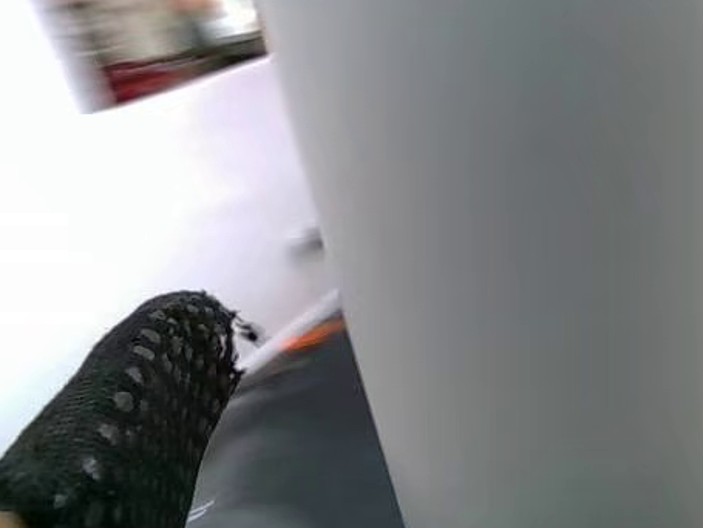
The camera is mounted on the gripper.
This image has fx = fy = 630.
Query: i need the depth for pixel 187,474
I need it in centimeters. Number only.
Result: 7.6
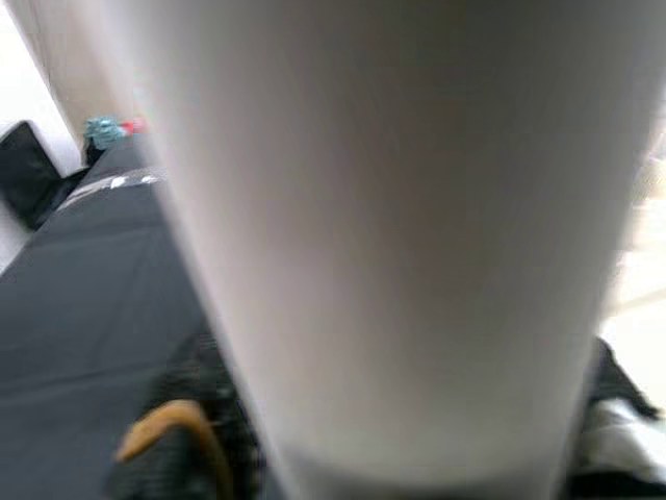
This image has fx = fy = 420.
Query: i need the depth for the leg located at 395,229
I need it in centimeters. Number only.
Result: 4.8
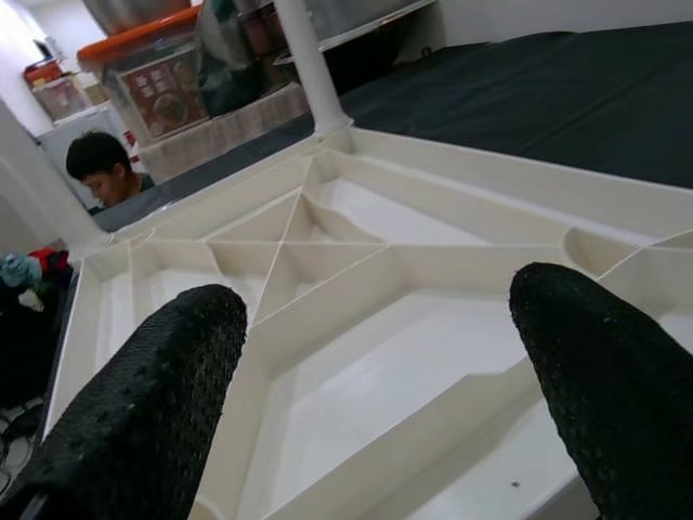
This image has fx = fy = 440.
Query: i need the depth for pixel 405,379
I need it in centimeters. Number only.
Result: 22.1
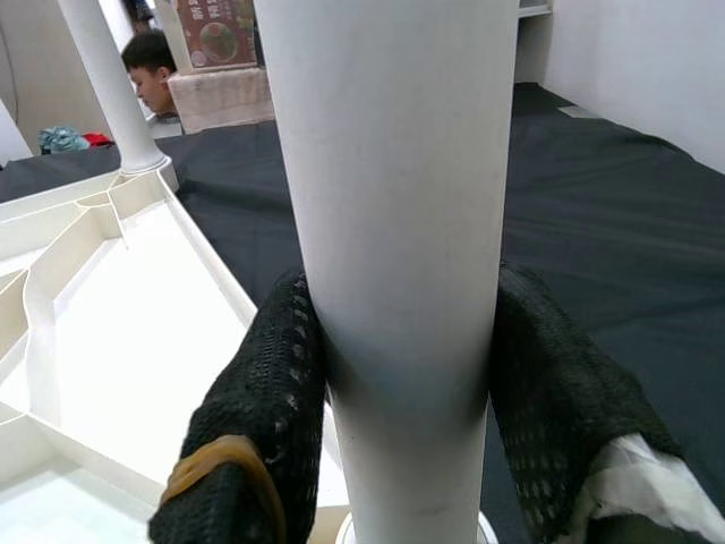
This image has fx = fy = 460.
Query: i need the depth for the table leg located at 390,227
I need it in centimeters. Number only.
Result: 6.3
